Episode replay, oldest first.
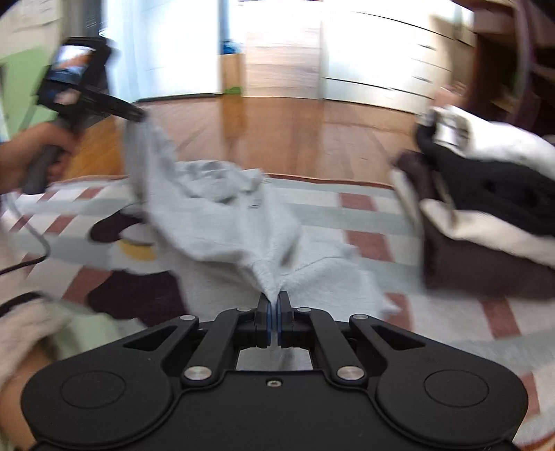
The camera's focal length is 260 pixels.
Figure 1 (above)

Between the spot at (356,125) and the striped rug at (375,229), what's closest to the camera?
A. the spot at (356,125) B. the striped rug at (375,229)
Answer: B
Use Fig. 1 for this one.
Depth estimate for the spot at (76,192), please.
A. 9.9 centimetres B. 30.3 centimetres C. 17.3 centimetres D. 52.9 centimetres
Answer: D
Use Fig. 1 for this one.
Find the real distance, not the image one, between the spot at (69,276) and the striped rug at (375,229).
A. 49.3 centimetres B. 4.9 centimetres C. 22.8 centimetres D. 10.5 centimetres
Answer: A
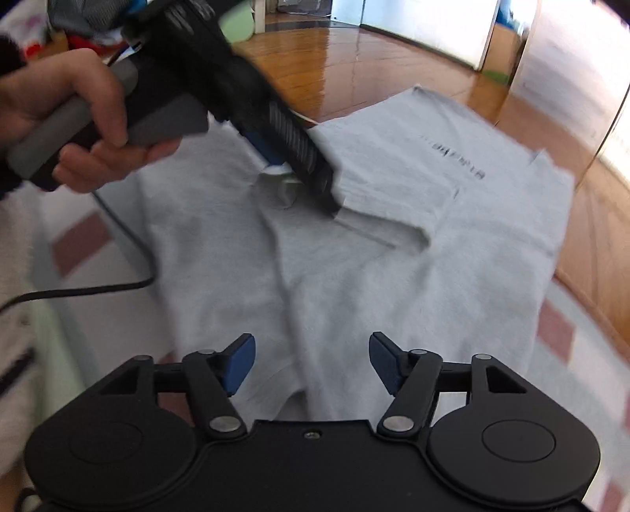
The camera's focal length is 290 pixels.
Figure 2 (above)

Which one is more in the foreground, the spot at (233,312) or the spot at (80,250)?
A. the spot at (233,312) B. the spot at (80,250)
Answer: A
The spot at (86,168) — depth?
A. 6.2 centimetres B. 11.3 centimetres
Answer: B
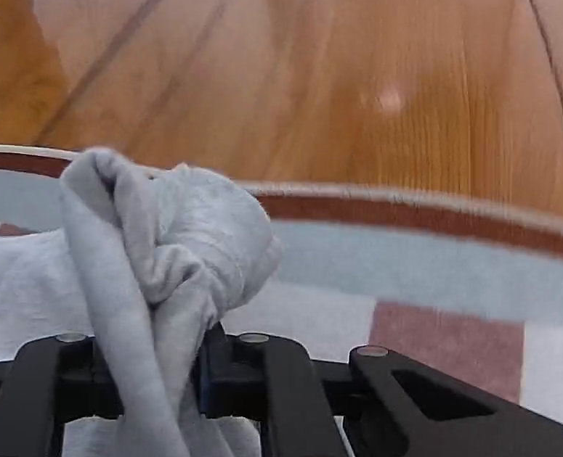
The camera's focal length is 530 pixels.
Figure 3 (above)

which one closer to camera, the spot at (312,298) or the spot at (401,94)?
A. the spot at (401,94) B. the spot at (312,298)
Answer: B
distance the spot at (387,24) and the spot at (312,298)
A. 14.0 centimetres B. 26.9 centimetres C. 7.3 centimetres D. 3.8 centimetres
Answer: B
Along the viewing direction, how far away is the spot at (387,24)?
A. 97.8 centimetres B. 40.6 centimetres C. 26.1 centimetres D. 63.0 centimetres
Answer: B
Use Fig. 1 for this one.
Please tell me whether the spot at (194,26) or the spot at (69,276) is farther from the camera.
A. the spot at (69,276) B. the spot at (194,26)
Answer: B
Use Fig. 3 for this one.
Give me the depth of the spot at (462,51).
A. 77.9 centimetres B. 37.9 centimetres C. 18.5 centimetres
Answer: B
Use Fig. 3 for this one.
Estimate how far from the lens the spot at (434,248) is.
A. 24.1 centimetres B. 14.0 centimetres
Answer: A
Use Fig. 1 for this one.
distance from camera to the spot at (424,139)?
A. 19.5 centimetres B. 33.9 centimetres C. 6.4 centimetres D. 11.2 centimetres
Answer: B
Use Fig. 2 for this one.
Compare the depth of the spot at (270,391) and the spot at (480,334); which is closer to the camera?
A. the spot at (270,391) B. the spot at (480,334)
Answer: A
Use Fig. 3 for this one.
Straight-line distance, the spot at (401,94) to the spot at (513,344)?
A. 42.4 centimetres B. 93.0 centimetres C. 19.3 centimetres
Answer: C
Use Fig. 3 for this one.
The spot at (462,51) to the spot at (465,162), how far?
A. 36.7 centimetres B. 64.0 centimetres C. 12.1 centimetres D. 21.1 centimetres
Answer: C
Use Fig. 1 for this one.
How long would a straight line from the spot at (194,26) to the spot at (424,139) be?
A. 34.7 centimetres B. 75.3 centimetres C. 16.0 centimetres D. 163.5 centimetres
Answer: D
